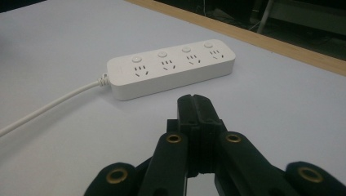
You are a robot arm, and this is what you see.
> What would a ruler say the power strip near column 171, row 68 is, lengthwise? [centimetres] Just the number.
20.3
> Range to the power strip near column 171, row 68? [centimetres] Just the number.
26.7
